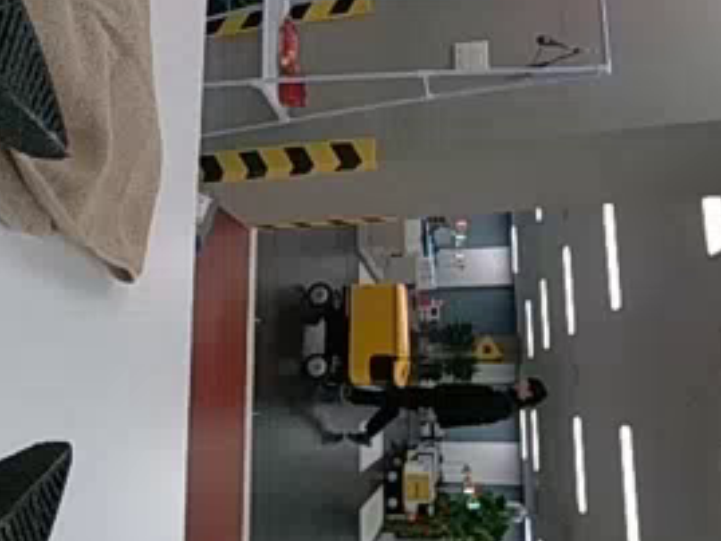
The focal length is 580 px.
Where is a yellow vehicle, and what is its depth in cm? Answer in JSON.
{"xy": [357, 330], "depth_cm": 415.6}
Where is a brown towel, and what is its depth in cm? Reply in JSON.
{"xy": [87, 196], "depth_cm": 38.5}
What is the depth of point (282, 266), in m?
3.925
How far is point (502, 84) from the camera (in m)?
2.004
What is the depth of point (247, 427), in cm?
314.3
